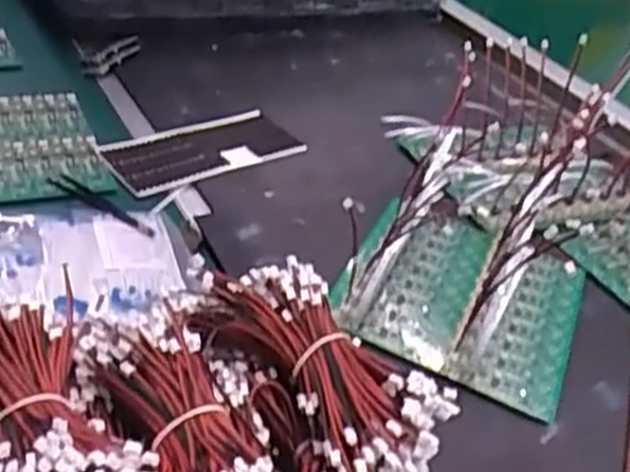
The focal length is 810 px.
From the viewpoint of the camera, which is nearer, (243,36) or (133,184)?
(133,184)

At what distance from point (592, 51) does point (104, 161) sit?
1150 millimetres

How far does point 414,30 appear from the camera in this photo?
1.082m

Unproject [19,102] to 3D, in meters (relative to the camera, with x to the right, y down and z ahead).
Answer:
(-0.291, -0.131, 0.768)

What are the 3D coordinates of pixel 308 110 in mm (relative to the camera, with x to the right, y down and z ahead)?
(-7, -137, 876)

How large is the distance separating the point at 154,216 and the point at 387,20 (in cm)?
55.9

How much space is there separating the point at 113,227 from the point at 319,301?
0.215 meters

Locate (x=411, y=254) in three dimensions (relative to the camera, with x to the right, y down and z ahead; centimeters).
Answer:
(8.0, 1.5, 69.2)

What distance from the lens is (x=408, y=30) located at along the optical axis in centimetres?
108.1

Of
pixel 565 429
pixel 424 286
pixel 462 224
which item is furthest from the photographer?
pixel 462 224

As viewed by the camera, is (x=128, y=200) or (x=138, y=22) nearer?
(x=128, y=200)

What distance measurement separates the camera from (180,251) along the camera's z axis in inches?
25.46

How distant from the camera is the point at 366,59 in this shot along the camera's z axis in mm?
1013

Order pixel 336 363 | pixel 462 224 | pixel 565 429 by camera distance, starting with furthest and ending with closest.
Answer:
pixel 462 224, pixel 565 429, pixel 336 363

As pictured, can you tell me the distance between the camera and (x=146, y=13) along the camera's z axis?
92.6cm

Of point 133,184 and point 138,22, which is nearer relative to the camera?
point 133,184

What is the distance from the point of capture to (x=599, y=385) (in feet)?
2.003

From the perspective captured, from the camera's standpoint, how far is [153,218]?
2.155 ft

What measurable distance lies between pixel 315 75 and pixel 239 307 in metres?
0.493

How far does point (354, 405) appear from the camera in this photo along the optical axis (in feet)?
1.470

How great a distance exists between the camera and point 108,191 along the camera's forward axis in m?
0.696

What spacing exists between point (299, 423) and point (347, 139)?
413mm

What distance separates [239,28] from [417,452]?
2.279 feet
